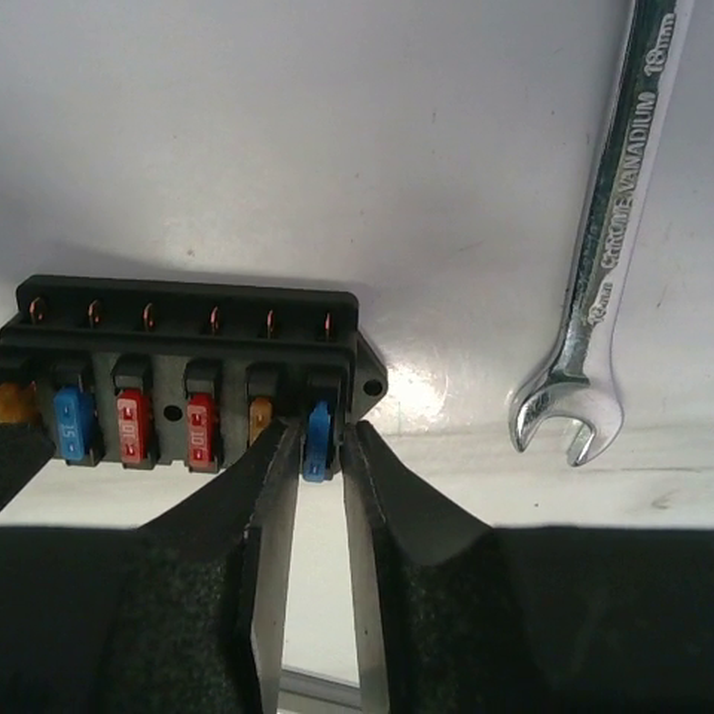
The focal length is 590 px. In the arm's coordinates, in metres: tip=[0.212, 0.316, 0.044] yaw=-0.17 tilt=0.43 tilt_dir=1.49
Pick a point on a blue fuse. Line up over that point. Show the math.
Blue fuse: pixel (319, 423)
Spot straight below the gripper: (309, 430)
Offset right in the image ≈ 0.002 m
Offset up in the image ≈ 0.002 m
Image right, in the arm's axes = (cos(yaw), sin(yaw)) = (cos(-0.17), sin(-0.17)) = (0.986, -0.169)
Image up, in the arm's axes = (-sin(yaw), cos(yaw)) = (0.169, 0.986)
Move = offset right * image right + offset up * image up = 0.002 * (0.986, -0.169) + 0.002 * (0.169, 0.986) = (0.002, 0.002) m
Goal = tip + move = (0.212, 0.316) + (0.002, 0.002) = (0.214, 0.318) m
Distance to move = sqrt(0.002^2 + 0.002^2) = 0.003 m
Lined up to begin with (within 0.02 m)? 0.003 < 0.02, so yes
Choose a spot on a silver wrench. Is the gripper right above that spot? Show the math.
Silver wrench: pixel (573, 386)
Spot straight below the gripper: (309, 430)
Offset right in the image ≈ 0.076 m
Offset up in the image ≈ -0.002 m
Image right, in the arm's axes = (cos(yaw), sin(yaw)) = (cos(-0.17), sin(-0.17)) = (0.986, -0.169)
Image up, in the arm's axes = (-sin(yaw), cos(yaw)) = (0.169, 0.986)
Move = offset right * image right + offset up * image up = 0.076 * (0.986, -0.169) + (-0.002) * (0.169, 0.986) = (0.075, -0.015) m
Goal = tip + move = (0.212, 0.316) + (0.075, -0.015) = (0.287, 0.301) m
Distance to move = sqrt(0.075^2 + (-0.015)^2) = 0.076 m
Lined up (within 0.02 m)? 0.076 >= 0.02, so no
